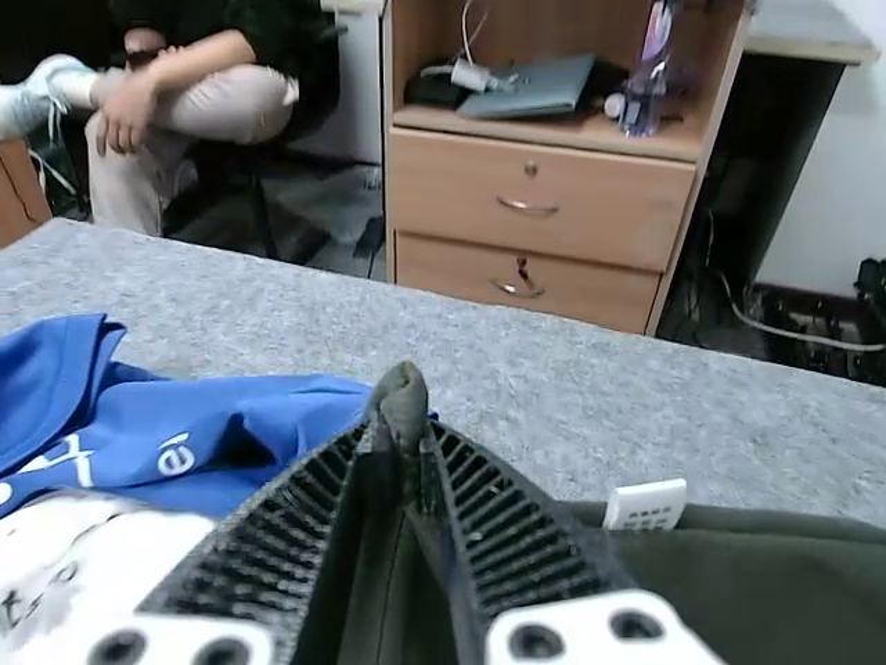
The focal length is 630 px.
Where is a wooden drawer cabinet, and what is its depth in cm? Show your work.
Location: (547, 194)
Edge pixels: (391, 177), (678, 218)
Size in the image = sqrt((678 - 391)**2 + (218 - 177)**2) = 290 px
Actual size ~ 48.2 cm
Distance = focal length * actual size / size in the image = 630 * 48.2 / 290 = 104.7 cm
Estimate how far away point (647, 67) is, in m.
0.94
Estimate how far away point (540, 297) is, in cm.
117.5
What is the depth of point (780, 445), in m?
0.33
